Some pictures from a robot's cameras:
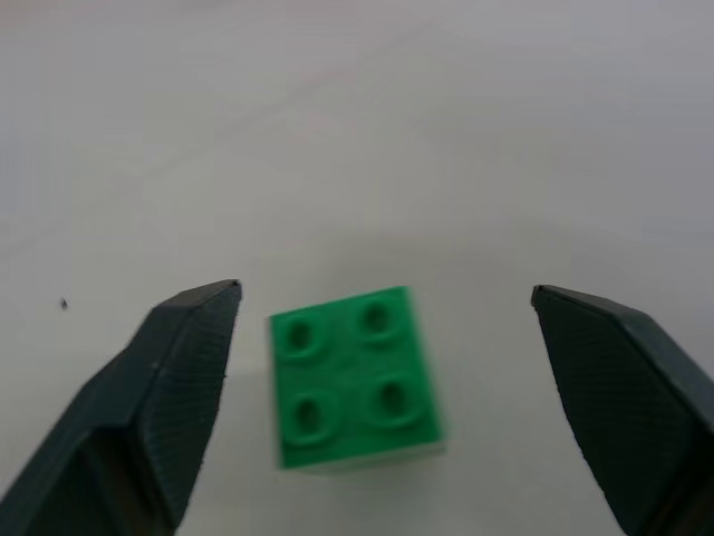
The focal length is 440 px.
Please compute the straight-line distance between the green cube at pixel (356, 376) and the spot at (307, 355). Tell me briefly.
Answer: Just about 12 millimetres.
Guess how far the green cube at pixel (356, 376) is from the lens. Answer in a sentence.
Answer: Its depth is about 94 millimetres.
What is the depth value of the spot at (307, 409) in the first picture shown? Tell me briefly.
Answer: 92 millimetres from the camera.
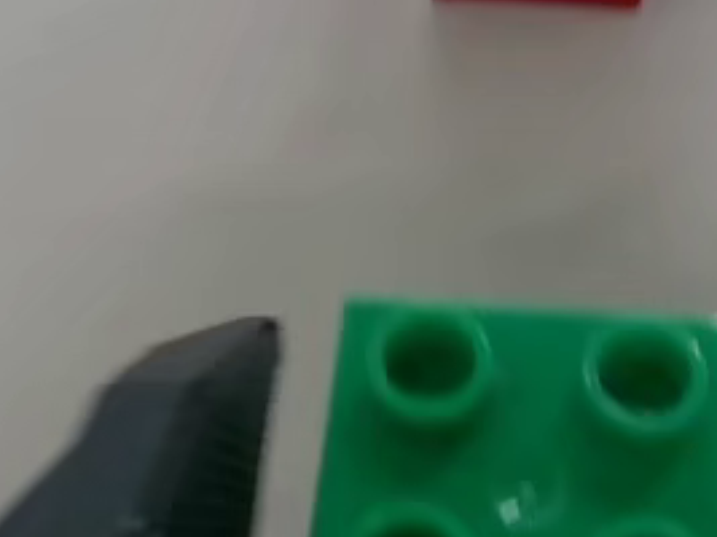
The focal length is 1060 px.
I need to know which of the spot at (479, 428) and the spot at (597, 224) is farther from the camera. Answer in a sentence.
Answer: The spot at (597, 224), it's more distant.
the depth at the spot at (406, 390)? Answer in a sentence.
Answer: It's roughly 90 millimetres from the lens.
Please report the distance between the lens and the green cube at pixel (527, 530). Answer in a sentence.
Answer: I'd say 82 millimetres.
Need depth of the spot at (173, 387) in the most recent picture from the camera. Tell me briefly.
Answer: Depth: 79 millimetres.
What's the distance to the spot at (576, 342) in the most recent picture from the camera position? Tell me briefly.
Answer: 89 millimetres or so.
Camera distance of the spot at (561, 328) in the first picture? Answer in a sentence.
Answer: I'd say 89 millimetres.
